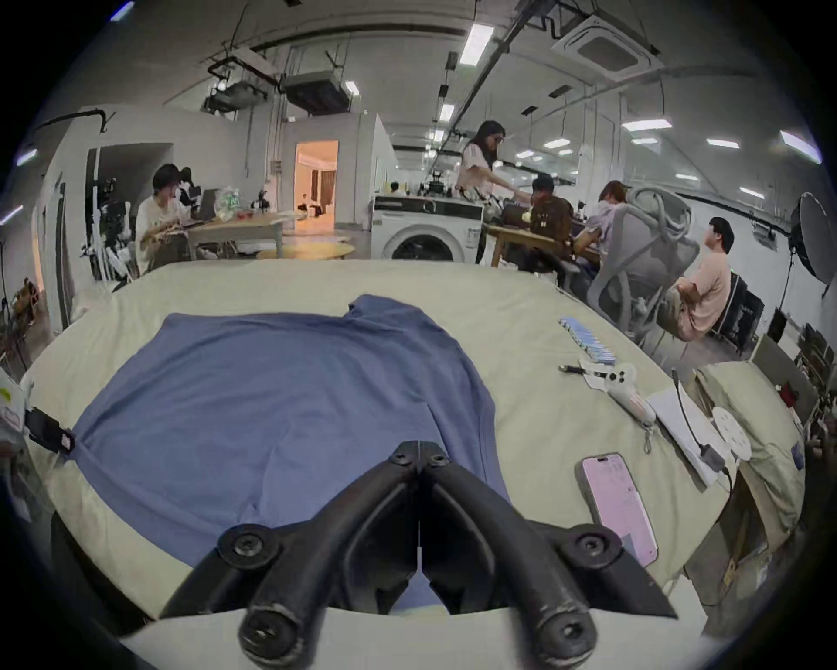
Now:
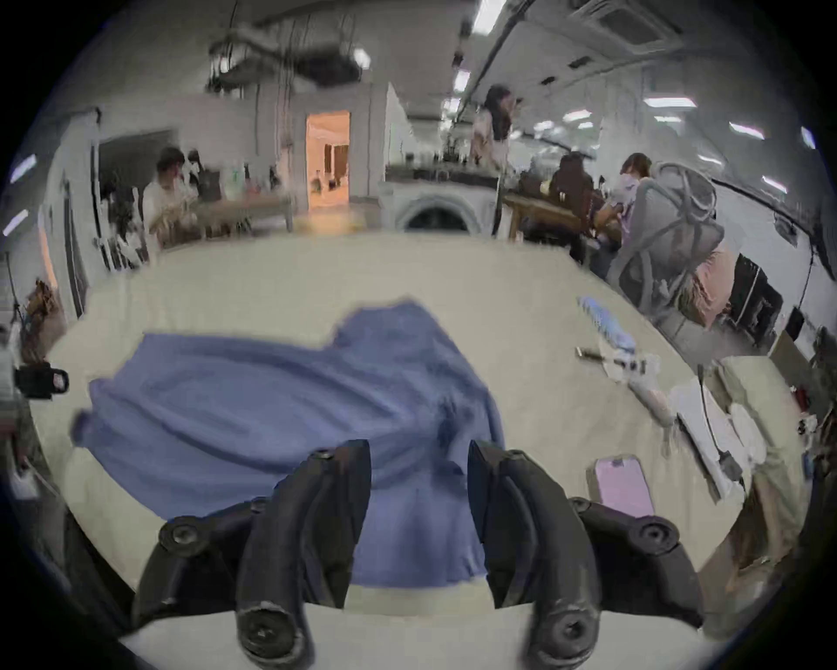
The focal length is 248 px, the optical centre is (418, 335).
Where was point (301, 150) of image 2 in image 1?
[289, 175]
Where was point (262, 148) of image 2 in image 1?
[252, 171]
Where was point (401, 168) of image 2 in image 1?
[388, 196]
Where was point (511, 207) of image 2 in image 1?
[494, 235]
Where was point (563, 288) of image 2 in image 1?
[544, 310]
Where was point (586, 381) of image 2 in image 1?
[569, 390]
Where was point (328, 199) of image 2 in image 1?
[313, 225]
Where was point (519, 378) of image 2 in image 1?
[508, 389]
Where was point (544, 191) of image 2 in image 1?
[526, 219]
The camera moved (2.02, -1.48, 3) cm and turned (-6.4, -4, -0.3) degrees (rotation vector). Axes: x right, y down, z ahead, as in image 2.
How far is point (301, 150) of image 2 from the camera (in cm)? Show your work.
Same point in image 1: (289, 175)
Lens distortion: too large to triangulate
Depth by eye ≈ 431.0 cm
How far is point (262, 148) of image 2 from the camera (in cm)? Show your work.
Same point in image 1: (252, 171)
Lens distortion: too large to triangulate
Depth by eye ≈ 376.5 cm
